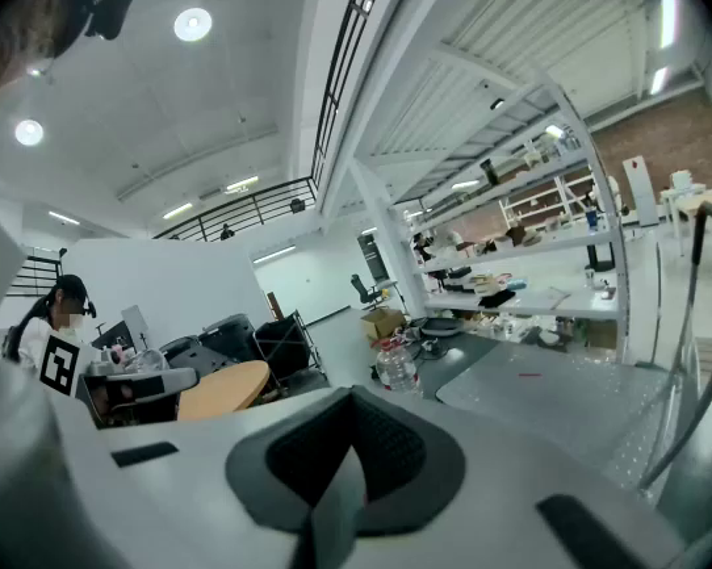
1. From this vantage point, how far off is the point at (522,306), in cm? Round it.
about 119 centimetres
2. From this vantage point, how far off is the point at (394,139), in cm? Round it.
about 263 centimetres
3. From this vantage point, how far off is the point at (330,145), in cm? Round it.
about 247 centimetres
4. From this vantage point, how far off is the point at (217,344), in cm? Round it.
about 183 centimetres
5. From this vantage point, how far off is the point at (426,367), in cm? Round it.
about 158 centimetres
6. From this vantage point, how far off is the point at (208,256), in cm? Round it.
about 255 centimetres
